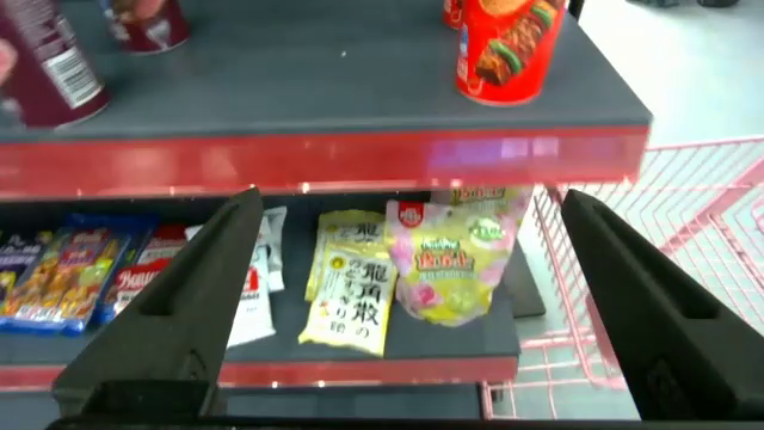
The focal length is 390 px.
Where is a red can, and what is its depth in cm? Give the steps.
Location: (510, 28)
Endpoints: (460, 52), (552, 52)
Size in the image = 552 - 460 = 92 px
Real size ≈ 6.0 cm
Distance = focal length * real size / size in the image = 390 * 6.0 / 92 = 25.4 cm
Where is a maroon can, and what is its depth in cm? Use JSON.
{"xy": [147, 23], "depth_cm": 35.2}
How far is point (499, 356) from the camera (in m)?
0.57
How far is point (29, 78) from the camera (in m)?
0.26
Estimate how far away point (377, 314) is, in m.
0.61
